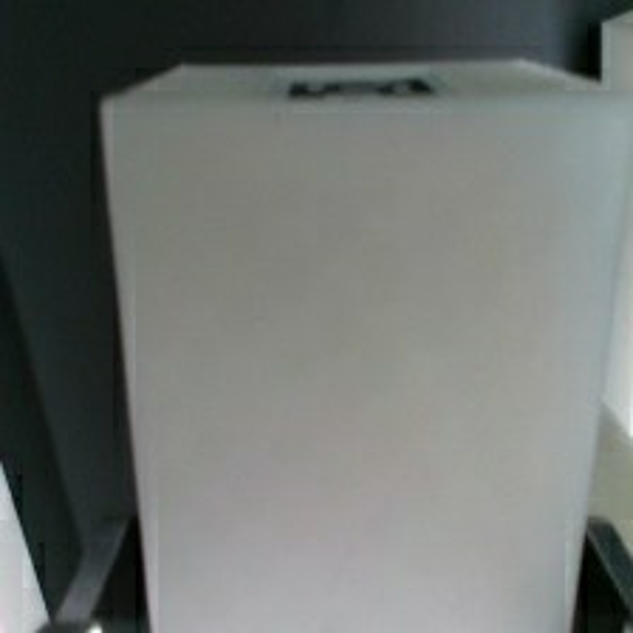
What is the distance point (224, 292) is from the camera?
6.1 cm

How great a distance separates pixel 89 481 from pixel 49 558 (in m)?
0.041

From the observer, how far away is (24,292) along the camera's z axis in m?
0.237

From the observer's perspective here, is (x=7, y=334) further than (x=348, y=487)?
Yes

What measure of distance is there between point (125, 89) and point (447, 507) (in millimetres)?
205

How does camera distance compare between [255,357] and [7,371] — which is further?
[7,371]

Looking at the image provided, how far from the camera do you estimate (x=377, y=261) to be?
60 millimetres

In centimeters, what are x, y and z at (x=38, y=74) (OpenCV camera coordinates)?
(-13.7, -6.4, 21.6)

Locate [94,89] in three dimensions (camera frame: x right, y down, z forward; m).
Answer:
(-0.110, -0.061, 0.218)

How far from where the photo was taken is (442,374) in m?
0.064

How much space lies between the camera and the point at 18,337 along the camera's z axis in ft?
0.792

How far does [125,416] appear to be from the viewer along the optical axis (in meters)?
0.253

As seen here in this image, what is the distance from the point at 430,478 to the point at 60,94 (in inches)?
8.70

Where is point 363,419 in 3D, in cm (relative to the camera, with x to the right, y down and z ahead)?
(0.6, 0.9, 6.5)

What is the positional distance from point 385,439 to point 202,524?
0.029m

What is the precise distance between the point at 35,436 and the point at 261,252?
0.251 m

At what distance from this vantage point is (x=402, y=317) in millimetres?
62

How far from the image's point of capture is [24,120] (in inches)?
8.65

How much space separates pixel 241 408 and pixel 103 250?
200 millimetres

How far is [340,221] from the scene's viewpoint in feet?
0.194
